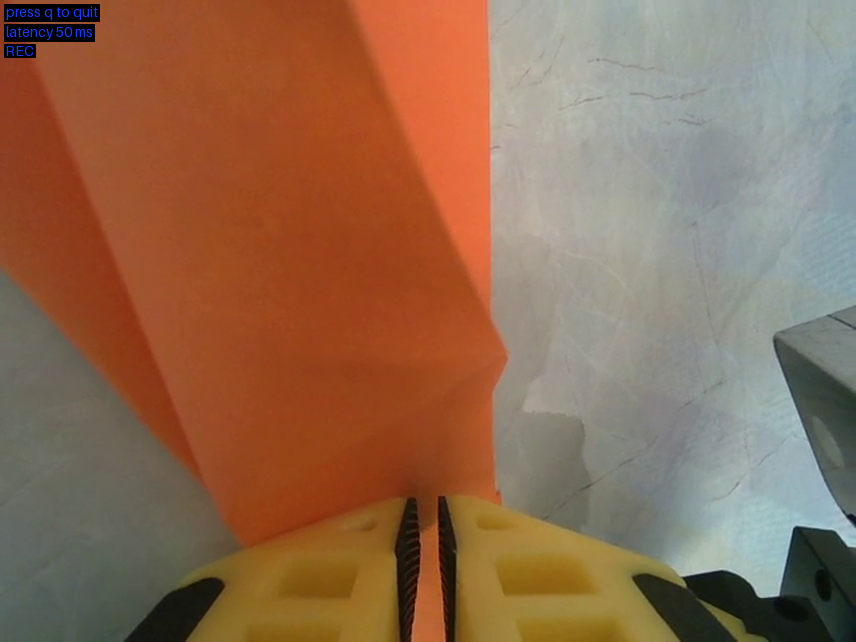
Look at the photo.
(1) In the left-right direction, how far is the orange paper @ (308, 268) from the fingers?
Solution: Left by 1.6cm
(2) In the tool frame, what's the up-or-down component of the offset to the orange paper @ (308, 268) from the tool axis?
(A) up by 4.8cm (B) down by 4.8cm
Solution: A
